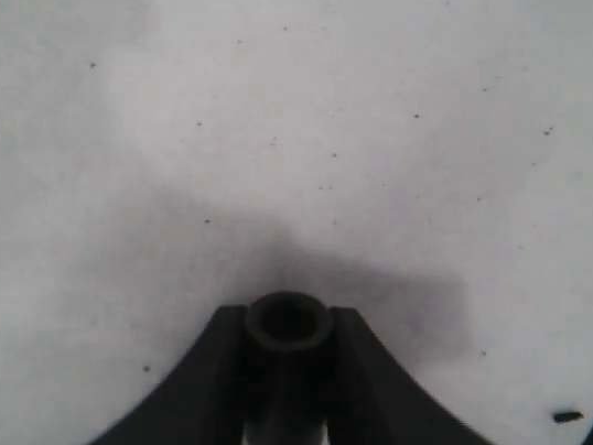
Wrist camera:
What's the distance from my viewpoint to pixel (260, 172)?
0.123 m
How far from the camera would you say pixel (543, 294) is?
0.146 m
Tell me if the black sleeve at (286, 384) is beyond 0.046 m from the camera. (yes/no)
Yes
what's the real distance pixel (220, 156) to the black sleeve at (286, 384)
0.050 m
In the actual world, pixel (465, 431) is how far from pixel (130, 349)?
0.070 m
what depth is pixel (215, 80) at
0.120 m
